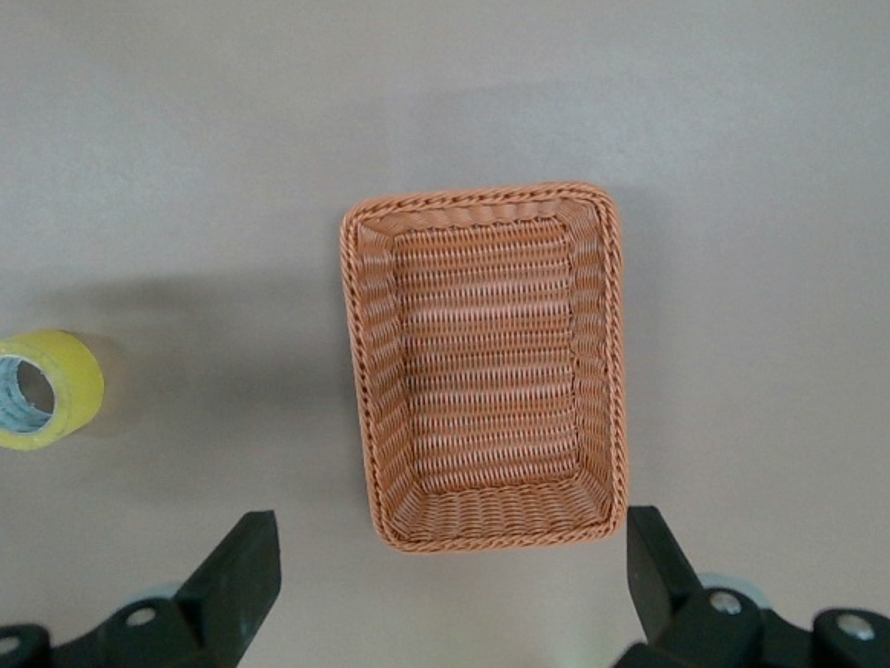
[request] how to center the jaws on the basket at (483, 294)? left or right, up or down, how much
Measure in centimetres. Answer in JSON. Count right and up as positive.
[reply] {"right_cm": 0.6, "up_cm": 2.0}
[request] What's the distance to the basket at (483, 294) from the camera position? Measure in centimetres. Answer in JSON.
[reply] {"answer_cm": 58.6}
